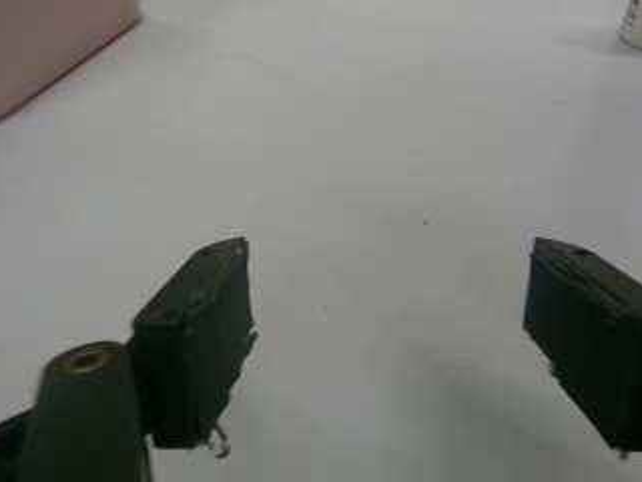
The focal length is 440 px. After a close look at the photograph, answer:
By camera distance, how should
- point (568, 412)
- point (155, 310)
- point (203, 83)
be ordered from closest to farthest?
point (155, 310) < point (568, 412) < point (203, 83)

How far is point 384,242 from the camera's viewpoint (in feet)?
0.537

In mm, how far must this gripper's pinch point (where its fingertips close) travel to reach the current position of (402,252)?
50

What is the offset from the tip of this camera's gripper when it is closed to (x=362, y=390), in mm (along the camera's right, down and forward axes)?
(-4, 39, 20)

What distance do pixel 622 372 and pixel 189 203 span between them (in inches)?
6.68

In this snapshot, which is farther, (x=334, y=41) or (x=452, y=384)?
(x=334, y=41)

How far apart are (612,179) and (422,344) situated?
103 millimetres

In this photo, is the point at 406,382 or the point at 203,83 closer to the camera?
the point at 406,382

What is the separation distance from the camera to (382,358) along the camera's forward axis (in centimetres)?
13.7

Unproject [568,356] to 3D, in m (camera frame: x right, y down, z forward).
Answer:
(0.048, 0.022, 0.081)

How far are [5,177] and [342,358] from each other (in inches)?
7.85

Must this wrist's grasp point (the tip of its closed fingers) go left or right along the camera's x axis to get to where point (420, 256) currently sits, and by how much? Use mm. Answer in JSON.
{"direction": "right", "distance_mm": 20}

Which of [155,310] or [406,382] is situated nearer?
[155,310]

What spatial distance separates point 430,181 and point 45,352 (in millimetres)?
158

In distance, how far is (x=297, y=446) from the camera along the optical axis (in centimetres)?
12.5

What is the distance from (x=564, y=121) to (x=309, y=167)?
0.116 m

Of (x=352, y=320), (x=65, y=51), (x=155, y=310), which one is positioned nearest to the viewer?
(x=155, y=310)

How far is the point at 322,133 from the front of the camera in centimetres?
20.8

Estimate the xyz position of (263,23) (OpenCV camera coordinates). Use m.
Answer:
(-0.037, -0.142, 0.286)

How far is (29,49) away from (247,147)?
0.513ft

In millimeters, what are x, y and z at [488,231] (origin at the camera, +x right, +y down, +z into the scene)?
(62, -3, 158)

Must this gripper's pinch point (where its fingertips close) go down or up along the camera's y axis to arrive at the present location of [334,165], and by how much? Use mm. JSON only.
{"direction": "up", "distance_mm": 40}

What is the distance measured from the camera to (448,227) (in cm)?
16.3

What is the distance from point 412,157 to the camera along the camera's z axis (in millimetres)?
189

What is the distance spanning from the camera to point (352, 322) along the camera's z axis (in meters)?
0.146

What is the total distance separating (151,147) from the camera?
223 millimetres

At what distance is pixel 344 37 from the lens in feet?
0.856
